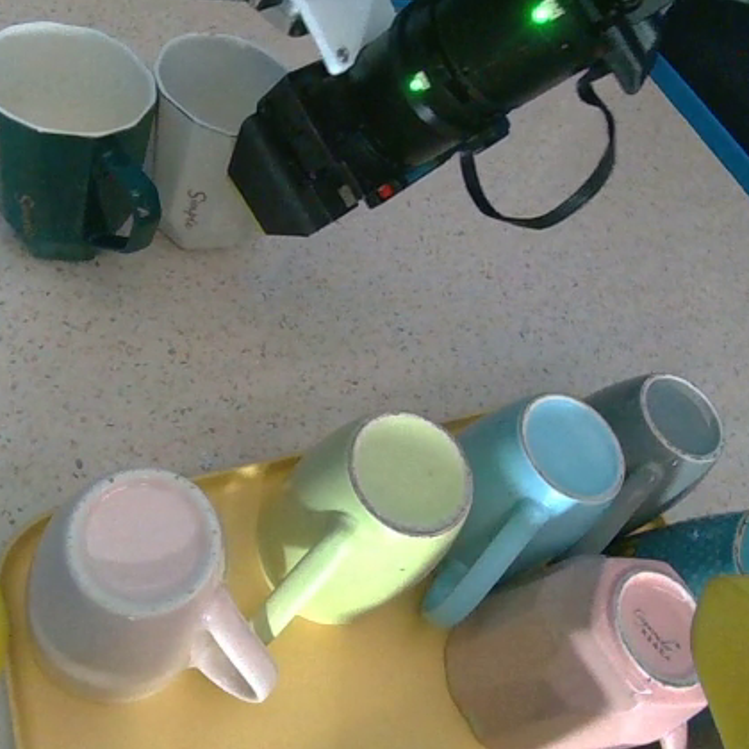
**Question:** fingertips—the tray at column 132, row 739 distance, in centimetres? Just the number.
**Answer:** 25.2

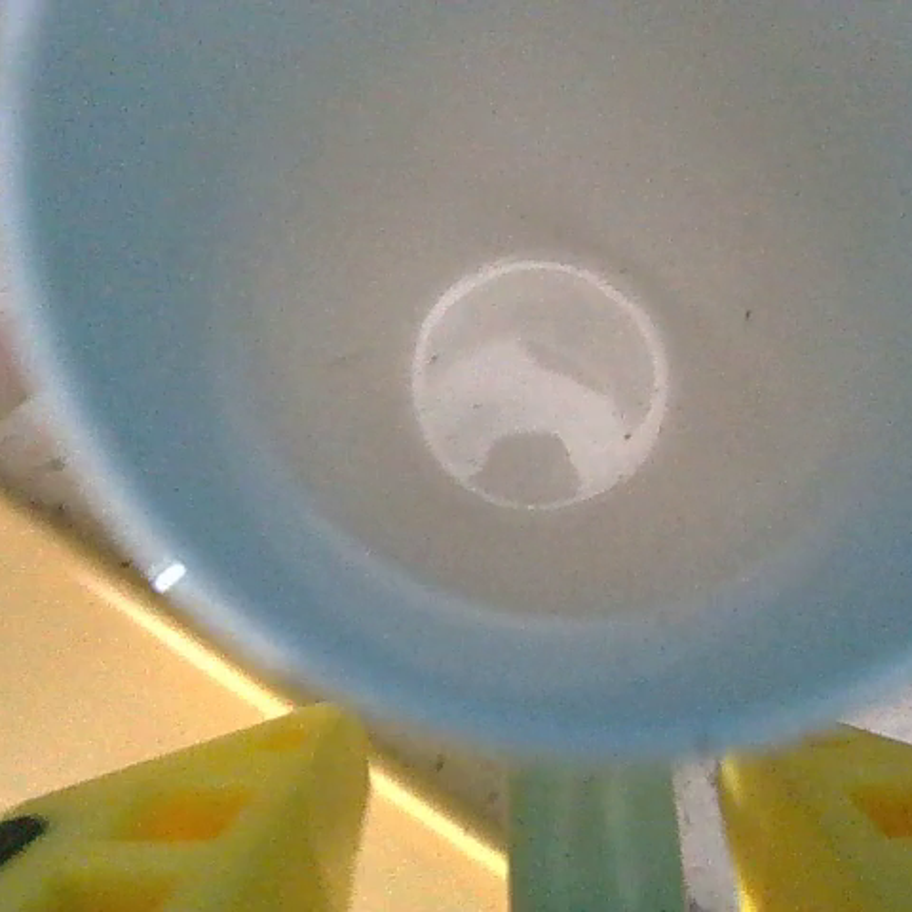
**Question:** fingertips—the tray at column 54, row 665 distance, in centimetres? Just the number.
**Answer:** 10.3

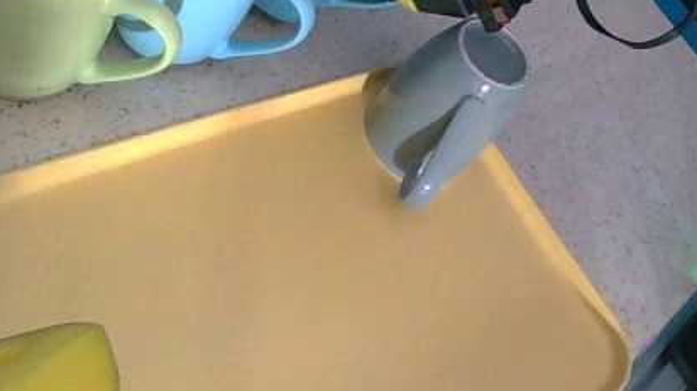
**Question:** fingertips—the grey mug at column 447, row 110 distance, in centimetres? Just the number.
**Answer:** 29.9

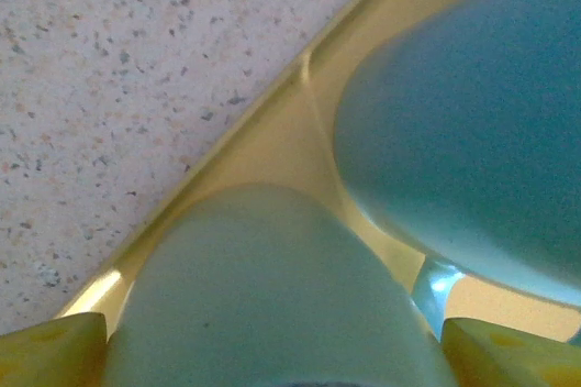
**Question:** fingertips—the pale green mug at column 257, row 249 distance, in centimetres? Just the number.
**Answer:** 2.1

